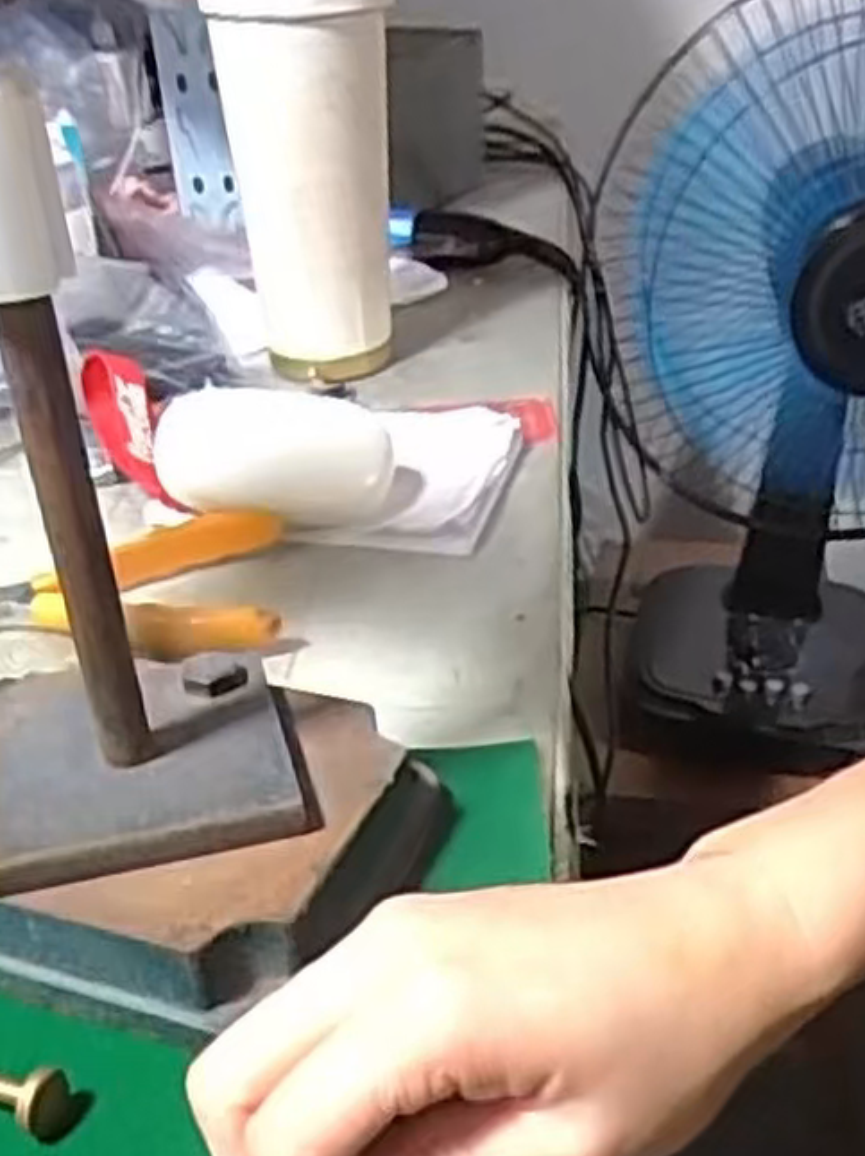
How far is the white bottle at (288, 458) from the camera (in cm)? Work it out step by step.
Endpoints: (153, 440), (396, 472)
True size ≈ 9.8 cm
Apparent size = √((396 − 153)² + (472 − 440)²) = 245 px
Focal length ≈ 1280 px
Distance = focal length × true size ÷ apparent size = 1280 × 9.8 ÷ 245 = 51.2 cm
